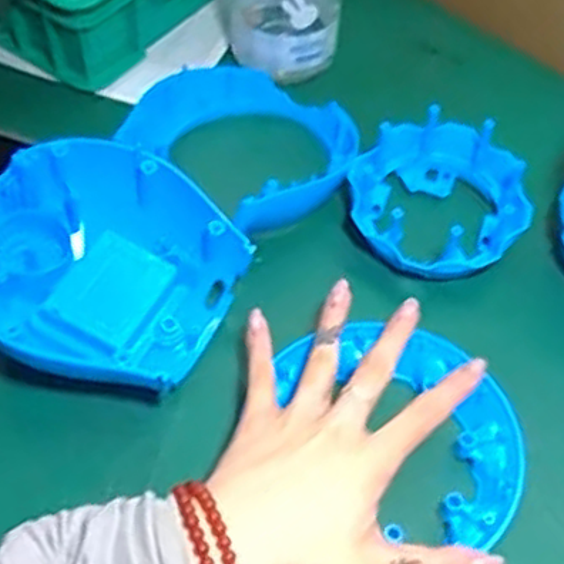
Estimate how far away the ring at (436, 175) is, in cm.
52.7
